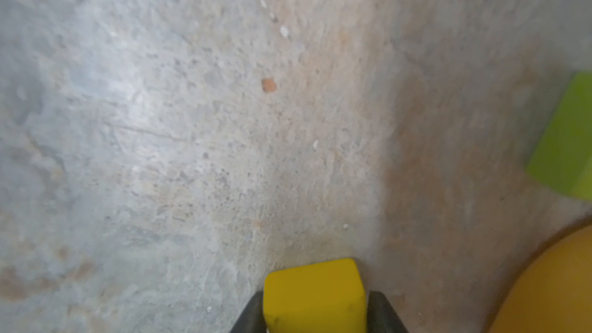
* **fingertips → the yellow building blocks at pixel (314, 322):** 1.5 cm
